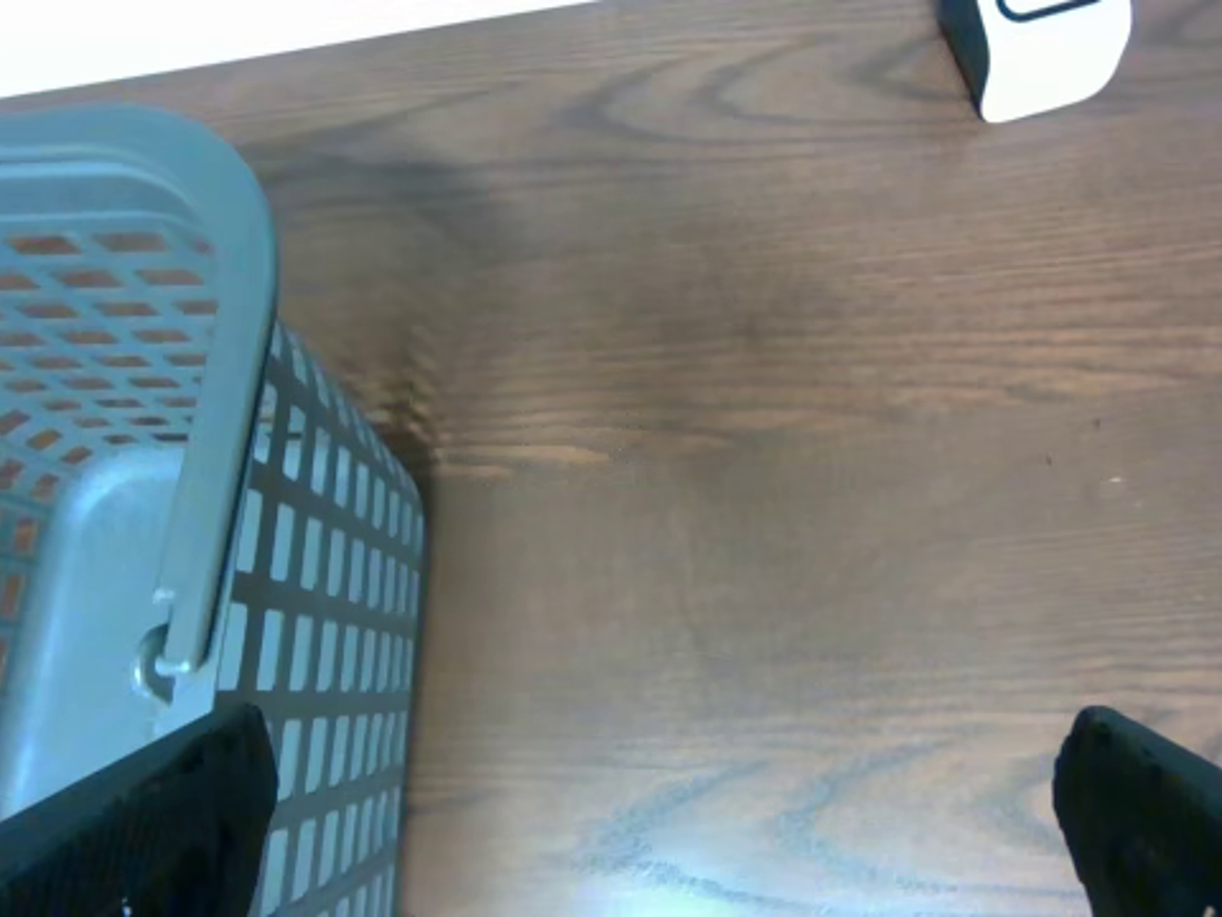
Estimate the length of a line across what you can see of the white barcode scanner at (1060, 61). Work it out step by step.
True span ≈ 9.6 cm
Endpoints: (958, 61), (1118, 61)
Span in the image = 1118 - 958 = 160 px
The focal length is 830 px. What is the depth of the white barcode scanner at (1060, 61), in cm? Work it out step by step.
Depth = focal length * true span / span in the image = 830 * 9.6 / 160 = 49.8 cm
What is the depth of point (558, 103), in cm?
58.2
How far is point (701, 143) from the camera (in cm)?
56.2
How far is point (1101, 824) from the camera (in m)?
0.087
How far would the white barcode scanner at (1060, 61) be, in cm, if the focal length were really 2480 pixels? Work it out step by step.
Depth = focal length * true span / span in the image = 2480 * 9.6 / 160 = 148.8 cm
